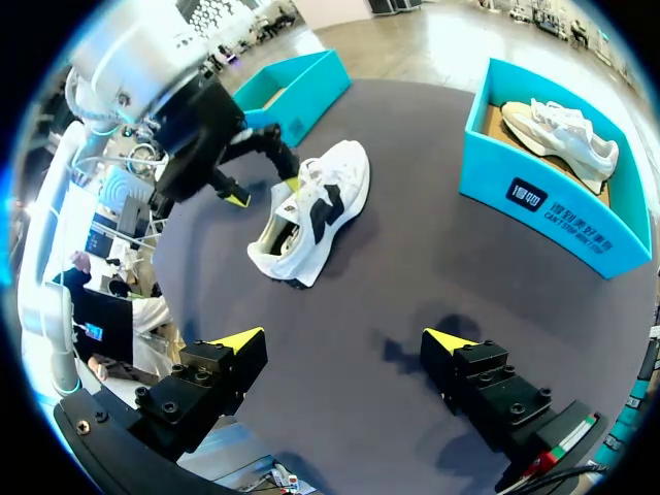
Depth reading at the point at [278, 261]?
=> approx. 302 millimeters
does the point at [370, 270] sit closer to the lens than the point at [471, 333] does
Answer yes or no.
=> no
Give the depth of the point at [422, 176] relative to the camera.
=> approx. 357 millimeters
depth of the point at [364, 159]
=> approx. 362 millimeters
Tell me the distance between the point at [266, 417] and the point at [364, 159].
=> approx. 540 millimeters
Estimate how far from the lens the point at [266, 417] is.
=> approx. 328 millimeters
How far is the point at [467, 184] from where the picture was taken?
=> approx. 288 millimeters
What is the direct line distance between the point at [422, 176] and the point at [370, 270]?
=> approx. 193 millimeters
